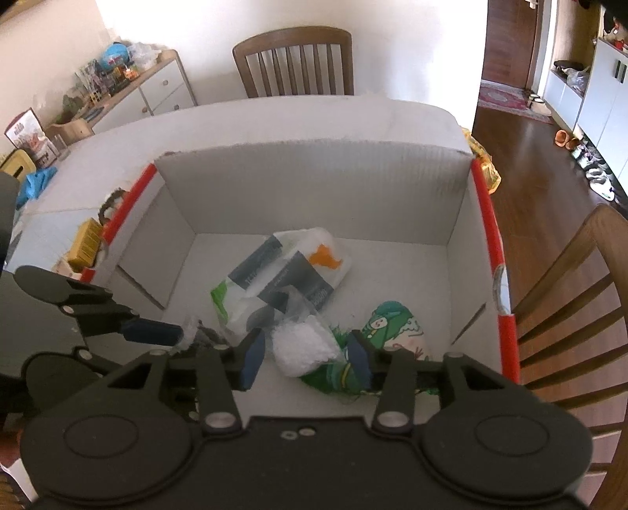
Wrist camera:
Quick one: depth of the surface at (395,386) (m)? Approx. 0.071 metres
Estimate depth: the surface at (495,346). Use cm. Approx. 11.9 centimetres
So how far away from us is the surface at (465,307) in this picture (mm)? Approx. 181 millimetres
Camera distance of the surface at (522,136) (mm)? Approx. 1521 millimetres
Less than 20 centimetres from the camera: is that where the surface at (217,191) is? No
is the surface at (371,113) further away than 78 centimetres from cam No
